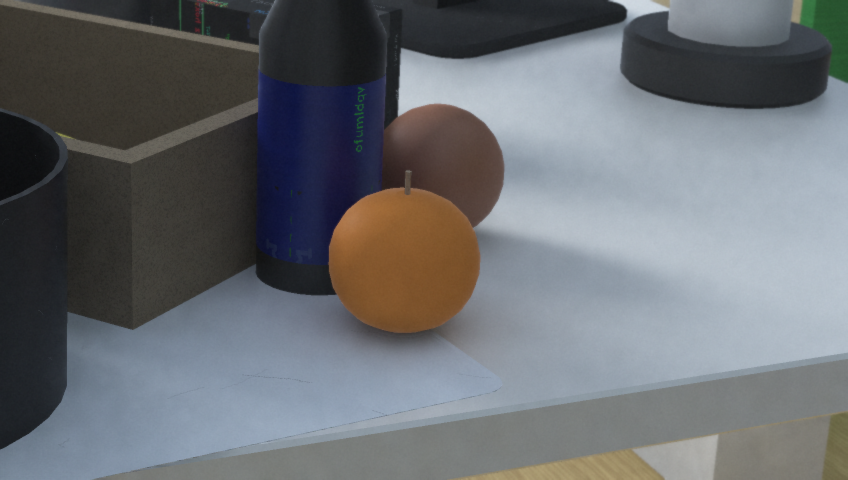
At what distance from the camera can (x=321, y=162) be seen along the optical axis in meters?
0.767

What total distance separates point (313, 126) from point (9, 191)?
134 mm

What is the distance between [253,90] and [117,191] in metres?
0.195

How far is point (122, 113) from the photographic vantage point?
95.3 centimetres

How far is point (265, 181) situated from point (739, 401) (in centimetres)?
23.1

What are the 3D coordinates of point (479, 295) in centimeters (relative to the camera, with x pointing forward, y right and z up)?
(80.0, 2.6, -2.6)

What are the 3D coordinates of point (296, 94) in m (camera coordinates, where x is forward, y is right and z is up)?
(0.758, -0.056, 0.064)

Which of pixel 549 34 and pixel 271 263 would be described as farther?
pixel 549 34

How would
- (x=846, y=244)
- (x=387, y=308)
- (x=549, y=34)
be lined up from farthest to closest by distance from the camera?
1. (x=549, y=34)
2. (x=846, y=244)
3. (x=387, y=308)

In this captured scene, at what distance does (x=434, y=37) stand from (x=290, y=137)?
0.473m

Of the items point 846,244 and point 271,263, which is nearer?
point 271,263

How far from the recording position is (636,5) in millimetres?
1400

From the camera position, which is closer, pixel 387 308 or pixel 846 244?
pixel 387 308

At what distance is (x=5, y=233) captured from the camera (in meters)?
0.609

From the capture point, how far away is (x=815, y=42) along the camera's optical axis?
1.156m

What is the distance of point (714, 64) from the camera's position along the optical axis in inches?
43.77

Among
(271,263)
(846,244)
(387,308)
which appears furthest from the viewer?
(846,244)

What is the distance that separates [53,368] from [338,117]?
0.583ft

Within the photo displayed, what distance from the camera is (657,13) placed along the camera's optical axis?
1.216 metres

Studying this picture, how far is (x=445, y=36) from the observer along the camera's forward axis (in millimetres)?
1228

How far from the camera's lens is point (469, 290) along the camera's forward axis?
0.741 meters

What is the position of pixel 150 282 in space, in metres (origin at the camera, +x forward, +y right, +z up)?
(0.748, -0.118, -0.018)

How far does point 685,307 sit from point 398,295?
0.152 m
